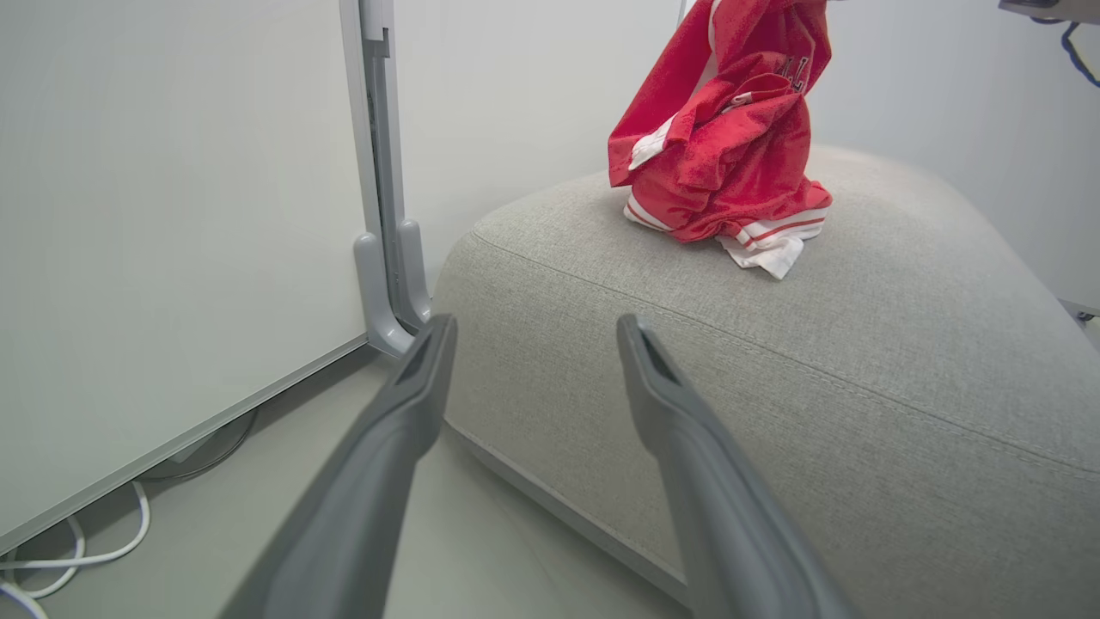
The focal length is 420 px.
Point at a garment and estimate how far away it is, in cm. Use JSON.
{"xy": [708, 144], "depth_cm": 29.3}
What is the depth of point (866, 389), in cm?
24.5
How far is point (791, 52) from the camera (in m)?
0.31
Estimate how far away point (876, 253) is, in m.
0.35
